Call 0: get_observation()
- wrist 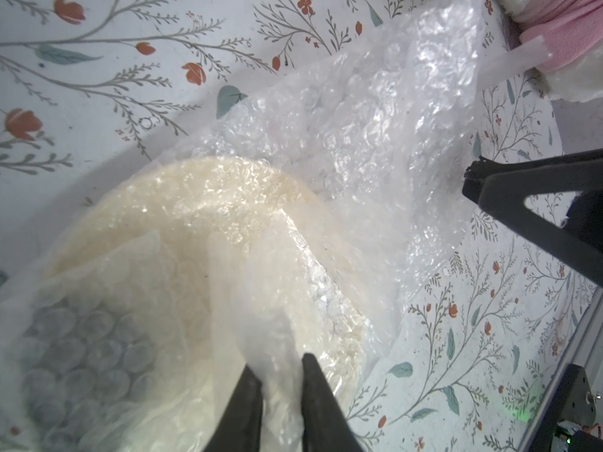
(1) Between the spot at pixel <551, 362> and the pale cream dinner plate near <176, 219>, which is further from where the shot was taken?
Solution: the spot at pixel <551, 362>
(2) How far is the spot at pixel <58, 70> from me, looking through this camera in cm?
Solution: approx. 10.3cm
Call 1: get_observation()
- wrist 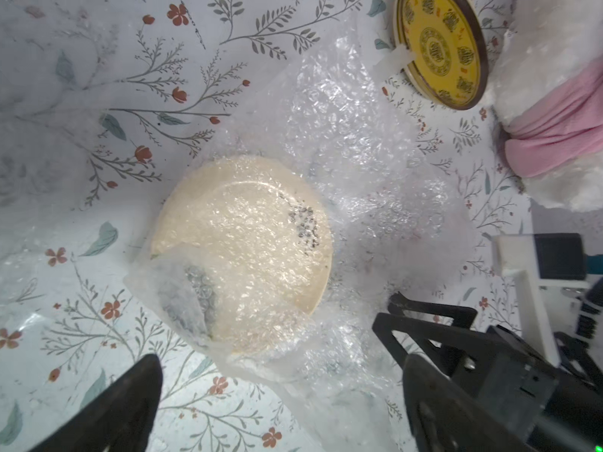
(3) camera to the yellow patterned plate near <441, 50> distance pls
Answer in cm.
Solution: approx. 32.3cm
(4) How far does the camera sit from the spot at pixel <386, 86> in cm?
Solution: approx. 29.7cm
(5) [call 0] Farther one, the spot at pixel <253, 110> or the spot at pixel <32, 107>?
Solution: the spot at pixel <253, 110>
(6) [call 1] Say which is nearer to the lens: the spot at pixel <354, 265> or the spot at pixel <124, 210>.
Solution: the spot at pixel <124, 210>
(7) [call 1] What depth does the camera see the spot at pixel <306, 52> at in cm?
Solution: approx. 24.2cm
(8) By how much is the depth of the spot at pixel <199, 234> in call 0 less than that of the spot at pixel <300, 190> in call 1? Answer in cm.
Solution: 12.0cm
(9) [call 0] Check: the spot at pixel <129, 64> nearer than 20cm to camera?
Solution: yes
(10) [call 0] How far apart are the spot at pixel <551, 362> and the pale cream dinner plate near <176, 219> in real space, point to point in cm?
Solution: approx. 42.4cm
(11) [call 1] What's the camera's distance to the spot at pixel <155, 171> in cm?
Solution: approx. 18.9cm
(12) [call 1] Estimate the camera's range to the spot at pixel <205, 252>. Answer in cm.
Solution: approx. 20.3cm
